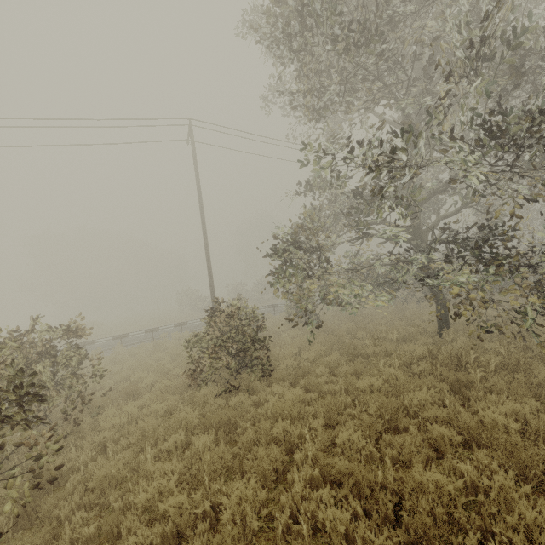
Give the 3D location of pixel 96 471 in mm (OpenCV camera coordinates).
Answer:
(-3116, 3523, 4828)

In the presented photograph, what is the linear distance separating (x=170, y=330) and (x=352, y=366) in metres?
17.7

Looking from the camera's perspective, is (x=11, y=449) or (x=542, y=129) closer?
(x=542, y=129)

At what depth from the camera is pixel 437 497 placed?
3594 mm

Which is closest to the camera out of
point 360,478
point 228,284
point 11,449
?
point 360,478

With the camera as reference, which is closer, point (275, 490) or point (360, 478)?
point (360, 478)

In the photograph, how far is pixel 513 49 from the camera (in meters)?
4.92

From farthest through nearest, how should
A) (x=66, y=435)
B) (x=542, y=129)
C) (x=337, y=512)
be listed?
(x=66, y=435)
(x=542, y=129)
(x=337, y=512)

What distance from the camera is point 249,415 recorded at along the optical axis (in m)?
6.71

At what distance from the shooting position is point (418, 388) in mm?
5945

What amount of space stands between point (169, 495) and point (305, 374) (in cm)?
503

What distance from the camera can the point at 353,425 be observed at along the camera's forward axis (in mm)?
5516

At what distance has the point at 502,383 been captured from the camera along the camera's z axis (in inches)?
234

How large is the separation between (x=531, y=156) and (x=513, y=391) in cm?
469

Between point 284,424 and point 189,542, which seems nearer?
point 189,542

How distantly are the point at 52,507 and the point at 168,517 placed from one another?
223cm

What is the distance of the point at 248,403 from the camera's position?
7043 mm

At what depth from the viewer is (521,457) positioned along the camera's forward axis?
390 centimetres

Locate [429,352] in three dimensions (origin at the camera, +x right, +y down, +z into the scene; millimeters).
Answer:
(4698, 2406, 8148)

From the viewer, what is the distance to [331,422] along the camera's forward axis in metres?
6.12
